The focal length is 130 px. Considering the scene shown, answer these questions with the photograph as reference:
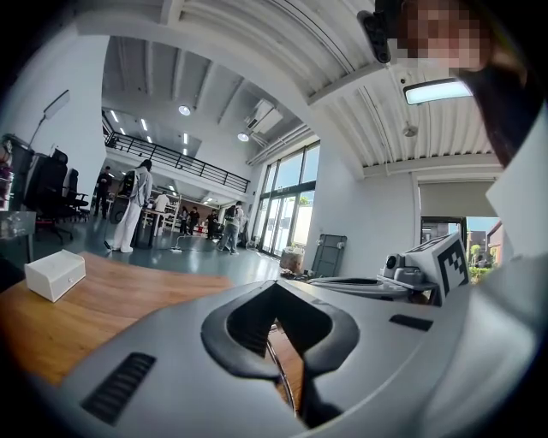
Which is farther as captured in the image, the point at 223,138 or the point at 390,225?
the point at 223,138

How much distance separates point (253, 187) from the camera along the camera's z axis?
21.859ft

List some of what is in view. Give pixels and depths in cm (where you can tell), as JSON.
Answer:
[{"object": "railing", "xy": [181, 159], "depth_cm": 538.6}, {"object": "very high white ceiling", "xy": [257, 52]}]

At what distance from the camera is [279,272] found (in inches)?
120.55

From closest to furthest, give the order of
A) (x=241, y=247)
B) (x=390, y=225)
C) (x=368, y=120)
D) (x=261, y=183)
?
(x=368, y=120)
(x=390, y=225)
(x=241, y=247)
(x=261, y=183)

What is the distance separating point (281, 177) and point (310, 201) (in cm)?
217.0

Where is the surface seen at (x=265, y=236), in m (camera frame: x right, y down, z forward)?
(-0.337, 0.773, 5.395)

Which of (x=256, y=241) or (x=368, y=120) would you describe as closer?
(x=368, y=120)

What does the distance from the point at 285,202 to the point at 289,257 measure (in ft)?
7.494

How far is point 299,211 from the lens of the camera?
14.324 feet

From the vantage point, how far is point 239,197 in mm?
6689

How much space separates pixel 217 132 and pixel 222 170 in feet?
7.100

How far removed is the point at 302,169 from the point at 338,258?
3421 mm

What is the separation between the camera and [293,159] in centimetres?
525.9

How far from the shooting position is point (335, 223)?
9.304 feet

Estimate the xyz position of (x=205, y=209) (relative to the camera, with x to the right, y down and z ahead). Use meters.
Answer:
(-3.827, -0.507, 6.706)

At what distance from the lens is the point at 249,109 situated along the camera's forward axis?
15.436 ft

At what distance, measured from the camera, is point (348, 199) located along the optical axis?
2695 millimetres
